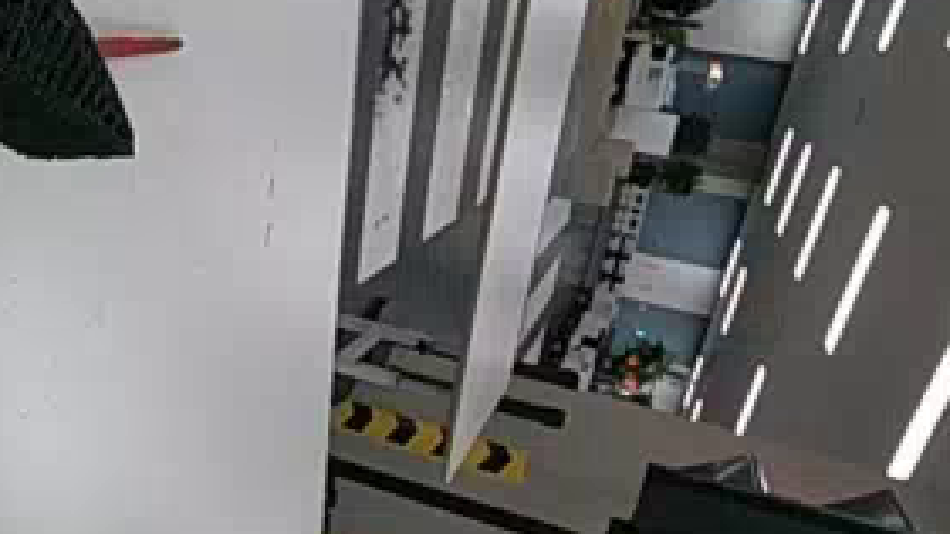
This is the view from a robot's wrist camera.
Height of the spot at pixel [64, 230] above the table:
0.0 centimetres.
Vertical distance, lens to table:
27.9 centimetres.
